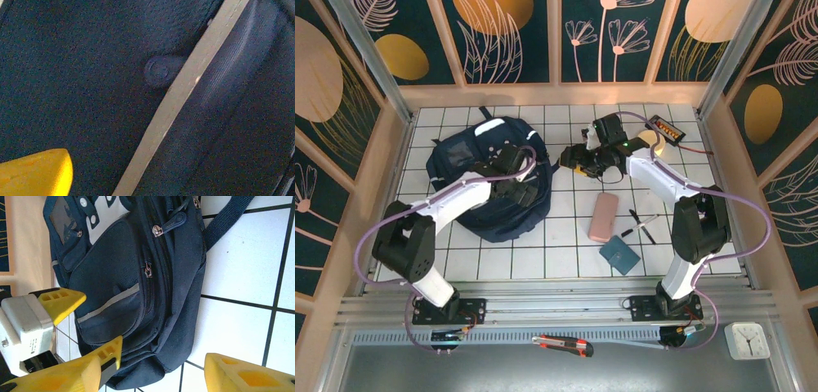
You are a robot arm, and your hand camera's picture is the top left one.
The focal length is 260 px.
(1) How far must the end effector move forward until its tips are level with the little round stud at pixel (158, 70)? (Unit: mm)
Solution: 33 mm along the approach axis.
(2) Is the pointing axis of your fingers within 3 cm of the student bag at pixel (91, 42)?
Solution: no
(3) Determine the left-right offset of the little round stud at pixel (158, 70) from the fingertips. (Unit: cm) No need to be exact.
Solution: For the little round stud at pixel (158, 70): 1 cm left.
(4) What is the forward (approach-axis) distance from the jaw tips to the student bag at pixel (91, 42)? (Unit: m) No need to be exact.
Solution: Roughly 0.05 m ahead of the tips.
